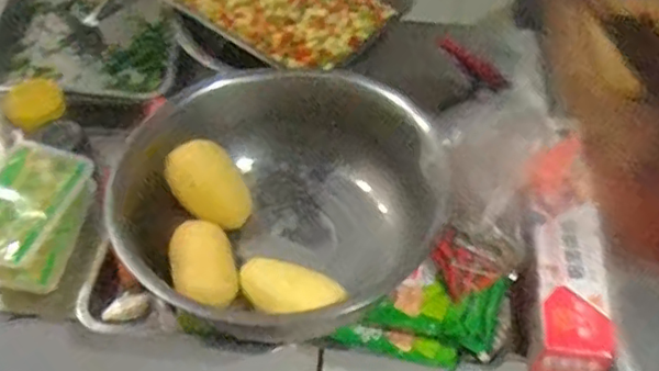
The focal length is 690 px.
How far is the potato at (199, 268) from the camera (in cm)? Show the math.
Edges: (203, 220), (203, 304)
Physical span ≈ 9.2 cm
Apparent span = 304 − 220 = 84 px
Distance from the camera = focal length × physical span ÷ apparent span = 690 × 9.2 ÷ 84 = 75.6 cm
